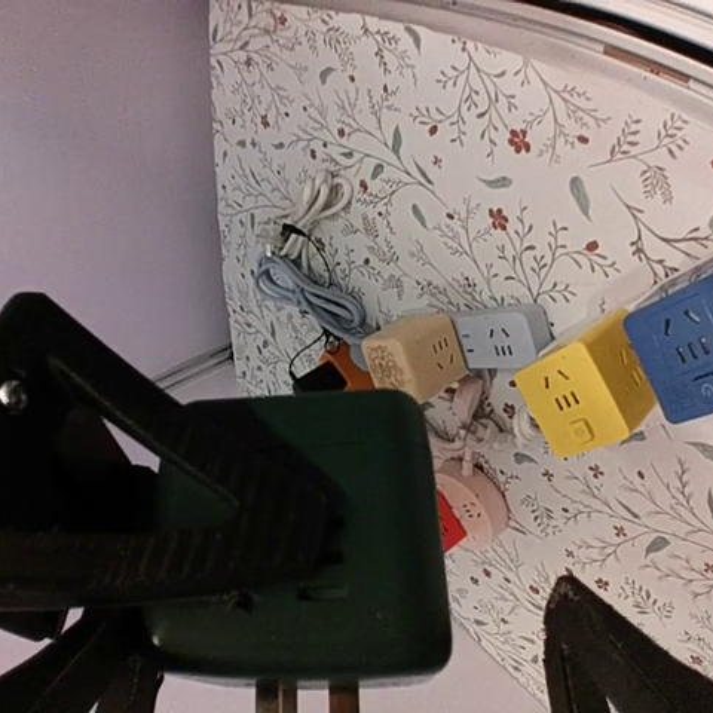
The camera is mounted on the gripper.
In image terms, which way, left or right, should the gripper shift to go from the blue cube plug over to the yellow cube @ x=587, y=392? left
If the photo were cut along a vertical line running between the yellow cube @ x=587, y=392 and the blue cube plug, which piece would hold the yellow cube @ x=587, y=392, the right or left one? left
